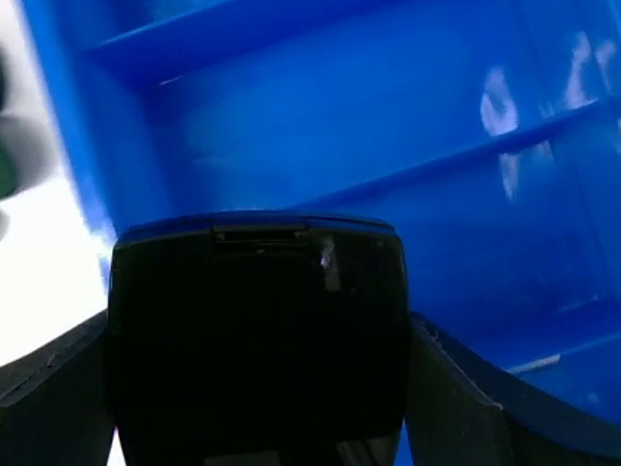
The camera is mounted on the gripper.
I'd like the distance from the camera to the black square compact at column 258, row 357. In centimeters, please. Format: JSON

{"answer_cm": 12.6}

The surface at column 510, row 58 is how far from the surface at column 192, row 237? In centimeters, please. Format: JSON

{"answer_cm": 20.4}

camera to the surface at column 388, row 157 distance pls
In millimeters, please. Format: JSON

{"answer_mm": 275}

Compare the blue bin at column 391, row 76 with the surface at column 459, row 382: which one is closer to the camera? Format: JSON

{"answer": "surface at column 459, row 382"}

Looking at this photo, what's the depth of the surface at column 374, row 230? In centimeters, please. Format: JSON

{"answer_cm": 12.7}

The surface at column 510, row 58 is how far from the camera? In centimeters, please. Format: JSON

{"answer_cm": 27.0}

